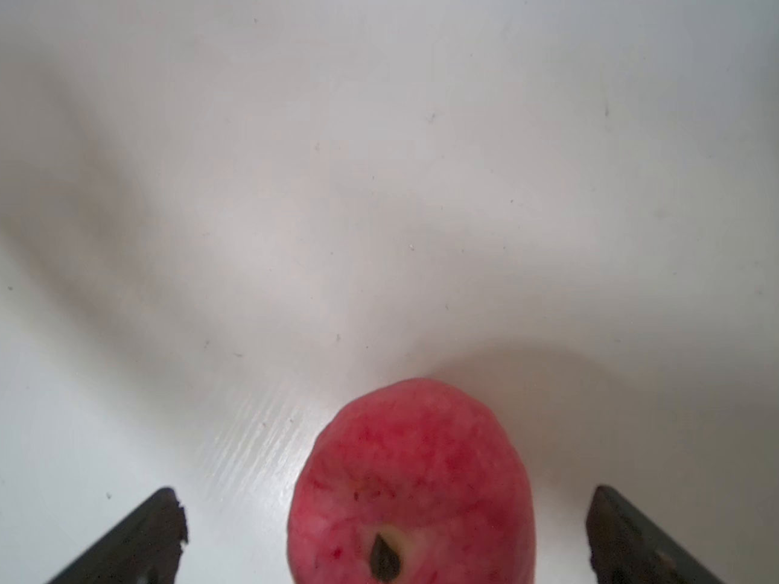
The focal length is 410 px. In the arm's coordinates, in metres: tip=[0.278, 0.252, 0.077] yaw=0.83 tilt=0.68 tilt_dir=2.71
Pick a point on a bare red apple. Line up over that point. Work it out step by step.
Bare red apple: at (413, 523)
Where the gripper would land: (378, 514)
Gap right in the picture: about 0.008 m
Gap up in the picture: about -0.001 m
Picture right, in the arm's axes = (cos(yaw), sin(yaw)) = (cos(0.83), sin(0.83)) = (0.675, 0.738)
Picture up, in the arm's axes = (-sin(yaw), cos(yaw)) = (-0.738, 0.675)
Move = gap right * picture right + gap up * picture up = 0.008 * (0.675, 0.738) + (-0.001) * (-0.738, 0.675) = (0.006, 0.005) m
New position = tip + move = (0.278, 0.252) + (0.006, 0.005) = (0.284, 0.257) m
Distance to move = sqrt(0.006^2 + 0.005^2) = 0.008 m
Already lined up (within 0.02 m)? 0.008 < 0.02, so yes
